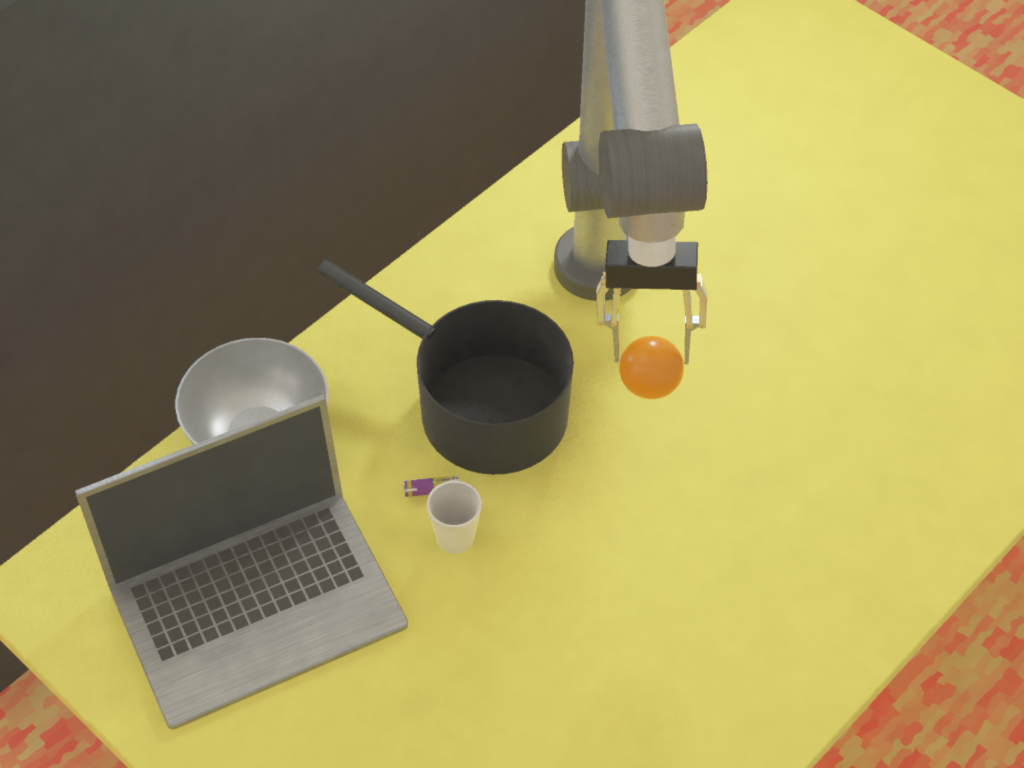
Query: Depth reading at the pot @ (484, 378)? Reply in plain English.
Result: The estimated depth of the pot @ (484, 378) from the camera is 2.42 m.
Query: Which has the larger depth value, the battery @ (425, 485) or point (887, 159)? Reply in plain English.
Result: Of the battery @ (425, 485) and point (887, 159), the one with the larger depth is point (887, 159).
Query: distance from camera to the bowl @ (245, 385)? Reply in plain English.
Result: The camera's distance to the bowl @ (245, 385) comes out to 2.39 m.
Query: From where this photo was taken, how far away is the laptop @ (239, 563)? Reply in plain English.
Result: The camera sees the laptop @ (239, 563) at a depth of 2.24 m.
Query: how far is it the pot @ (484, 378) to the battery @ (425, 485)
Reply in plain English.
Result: The real-world distance between the pot @ (484, 378) and the battery @ (425, 485) is approximately 0.20 m.
